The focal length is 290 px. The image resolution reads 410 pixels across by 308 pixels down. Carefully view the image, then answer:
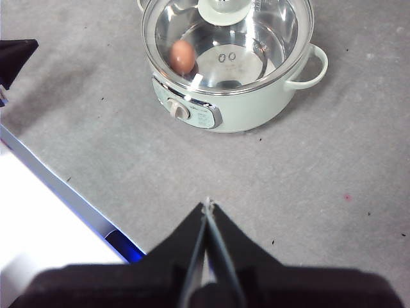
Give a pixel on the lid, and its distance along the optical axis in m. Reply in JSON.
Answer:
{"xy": [269, 38], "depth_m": 0.477}

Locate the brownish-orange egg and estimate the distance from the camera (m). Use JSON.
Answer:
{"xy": [183, 57], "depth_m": 0.466}

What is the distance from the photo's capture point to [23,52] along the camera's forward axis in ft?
1.50

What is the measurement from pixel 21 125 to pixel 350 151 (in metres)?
0.57

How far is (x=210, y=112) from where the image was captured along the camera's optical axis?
400mm

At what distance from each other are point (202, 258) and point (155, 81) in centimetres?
34.7

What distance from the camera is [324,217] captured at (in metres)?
0.43

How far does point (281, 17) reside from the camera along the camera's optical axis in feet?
1.44

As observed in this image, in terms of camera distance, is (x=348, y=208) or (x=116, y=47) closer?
(x=348, y=208)

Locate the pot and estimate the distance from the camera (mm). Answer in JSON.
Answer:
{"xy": [256, 106], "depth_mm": 403}

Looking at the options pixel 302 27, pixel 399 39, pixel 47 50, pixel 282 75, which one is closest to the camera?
pixel 282 75

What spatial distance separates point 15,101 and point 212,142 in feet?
1.27

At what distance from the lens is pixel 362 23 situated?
1.801 ft

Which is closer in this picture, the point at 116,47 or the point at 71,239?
the point at 71,239

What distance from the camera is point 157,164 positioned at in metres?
0.48

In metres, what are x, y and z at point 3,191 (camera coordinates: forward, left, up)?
(0.485, 0.346, -0.064)

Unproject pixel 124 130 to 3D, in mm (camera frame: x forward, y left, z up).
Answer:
(511, 152, 40)

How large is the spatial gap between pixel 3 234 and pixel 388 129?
2.107 ft

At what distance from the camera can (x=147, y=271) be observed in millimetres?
56

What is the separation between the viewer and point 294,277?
0.184ft
